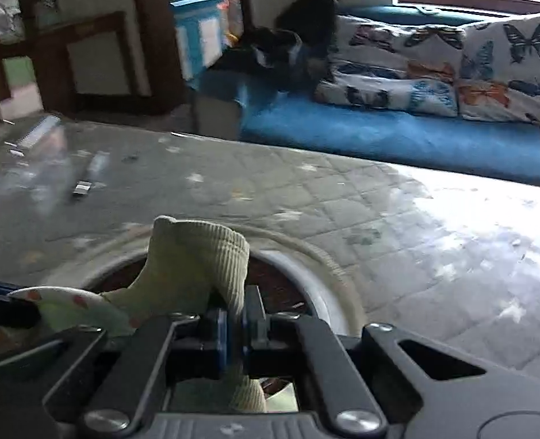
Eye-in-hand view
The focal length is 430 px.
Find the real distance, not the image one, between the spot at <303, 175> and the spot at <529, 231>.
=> 28.8cm
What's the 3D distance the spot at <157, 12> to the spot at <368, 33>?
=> Best guess: 151.9cm.
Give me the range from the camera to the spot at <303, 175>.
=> That's 54.4cm.
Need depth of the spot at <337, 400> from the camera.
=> Around 6.4cm.
